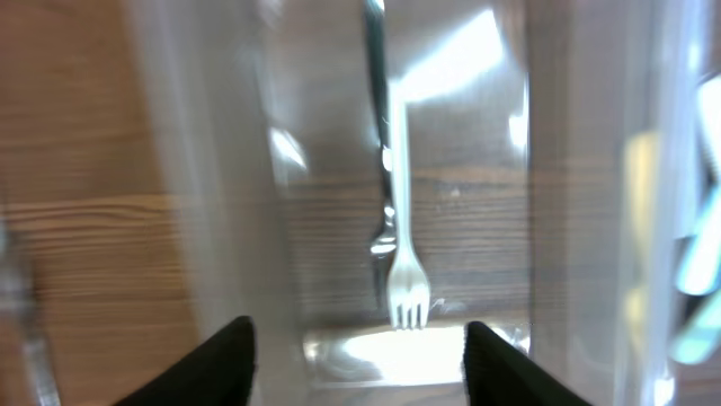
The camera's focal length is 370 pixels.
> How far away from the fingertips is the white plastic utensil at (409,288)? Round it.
16 cm.
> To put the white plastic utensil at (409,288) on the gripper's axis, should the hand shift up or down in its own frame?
Down.
